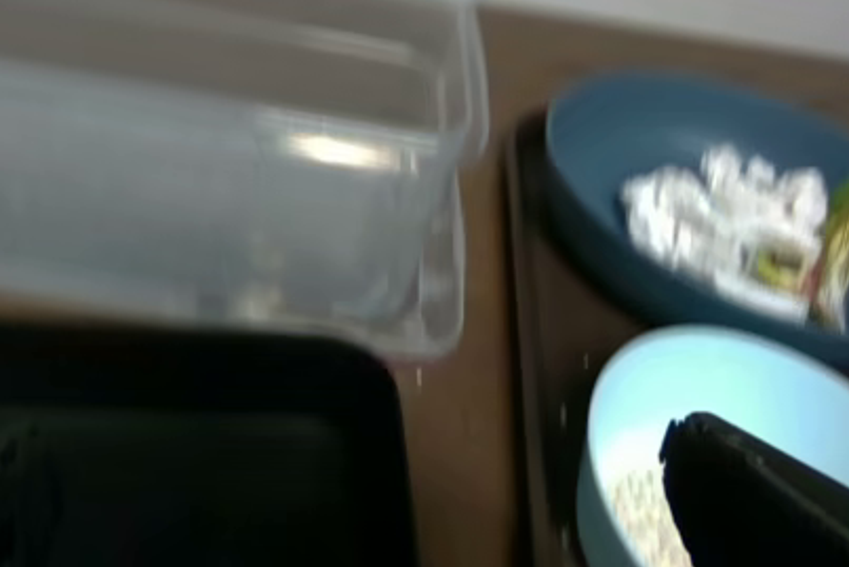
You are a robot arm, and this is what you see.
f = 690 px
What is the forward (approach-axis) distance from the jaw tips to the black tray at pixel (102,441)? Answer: 10.5 centimeters
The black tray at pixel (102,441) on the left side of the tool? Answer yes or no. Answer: yes
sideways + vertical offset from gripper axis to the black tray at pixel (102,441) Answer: left: 8.8 centimeters, down: 10.2 centimeters
